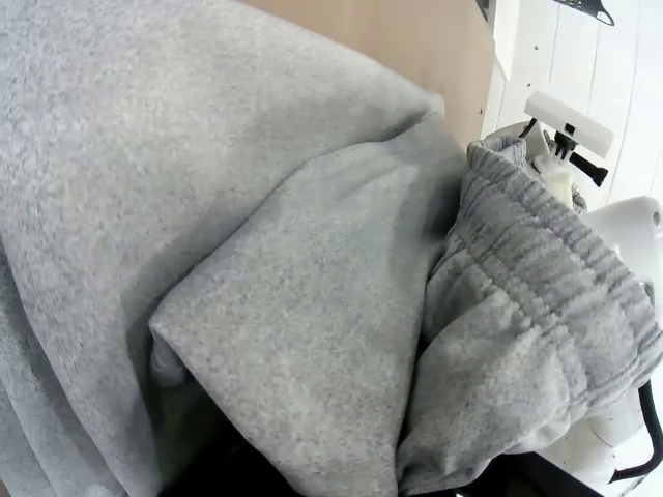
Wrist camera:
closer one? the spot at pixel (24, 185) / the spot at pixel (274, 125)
spot at pixel (24, 185)

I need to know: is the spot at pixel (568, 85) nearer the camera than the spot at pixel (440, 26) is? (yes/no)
No

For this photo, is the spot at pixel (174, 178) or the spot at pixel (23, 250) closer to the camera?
spot at pixel (23, 250)

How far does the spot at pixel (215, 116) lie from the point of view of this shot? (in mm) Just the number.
107

